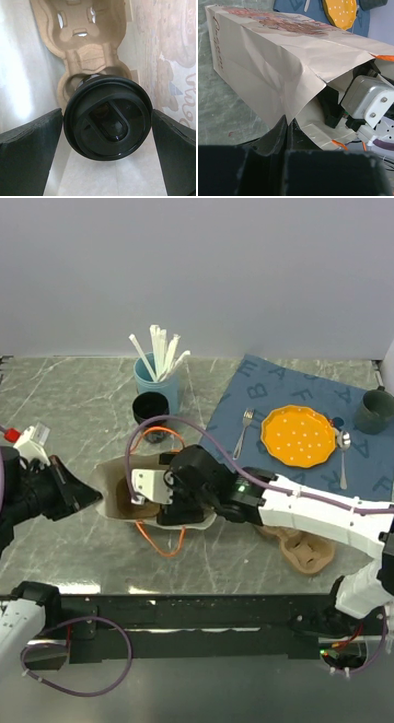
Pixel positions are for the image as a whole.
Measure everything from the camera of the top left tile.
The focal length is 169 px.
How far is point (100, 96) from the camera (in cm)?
13.3
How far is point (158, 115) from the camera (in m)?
0.128
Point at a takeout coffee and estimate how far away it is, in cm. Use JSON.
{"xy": [108, 134], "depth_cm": 15.0}
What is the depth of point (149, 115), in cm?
14.9
